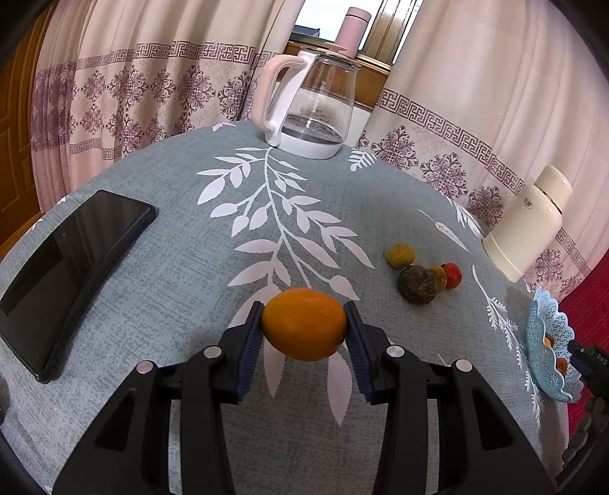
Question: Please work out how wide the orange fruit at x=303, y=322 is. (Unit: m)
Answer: Around 0.039 metres.

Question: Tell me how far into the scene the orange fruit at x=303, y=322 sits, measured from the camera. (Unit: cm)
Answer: Around 9.7 centimetres.

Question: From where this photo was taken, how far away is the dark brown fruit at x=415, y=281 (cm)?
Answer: Around 19.5 centimetres.

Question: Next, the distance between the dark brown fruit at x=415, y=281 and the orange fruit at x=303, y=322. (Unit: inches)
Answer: Around 5.6 inches.

